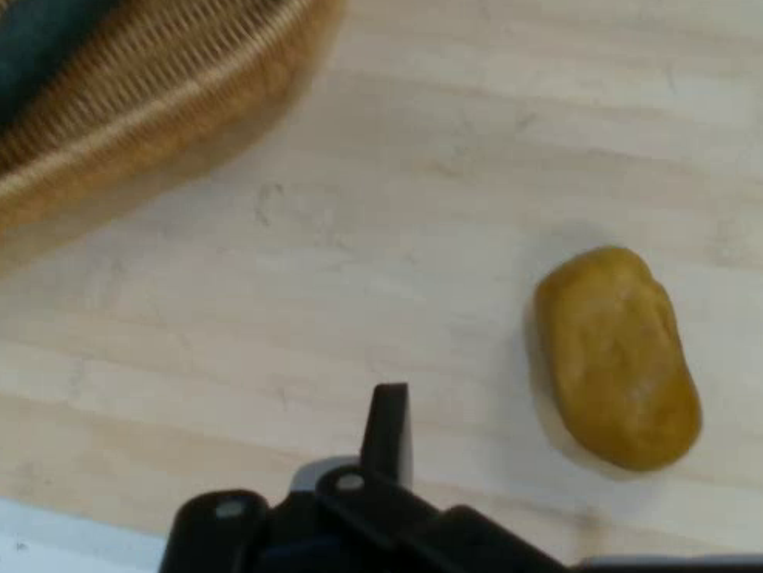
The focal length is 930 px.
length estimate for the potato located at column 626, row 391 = 9.0 centimeters
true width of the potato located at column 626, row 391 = 5.3 centimeters
